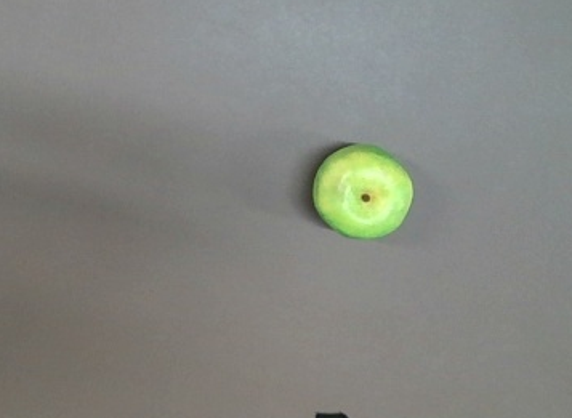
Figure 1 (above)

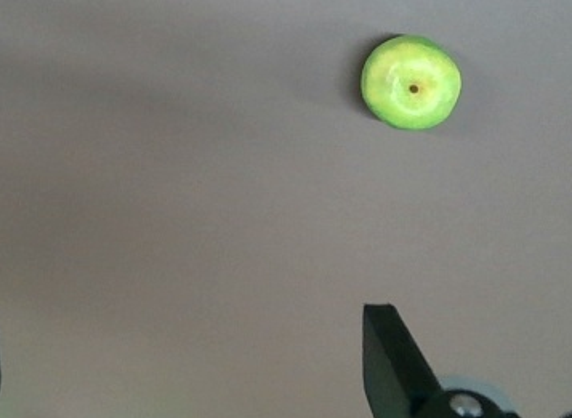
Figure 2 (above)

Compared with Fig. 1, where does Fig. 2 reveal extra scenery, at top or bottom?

Bottom

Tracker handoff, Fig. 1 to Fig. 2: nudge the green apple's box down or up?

Up

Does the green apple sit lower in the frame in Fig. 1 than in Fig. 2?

Yes

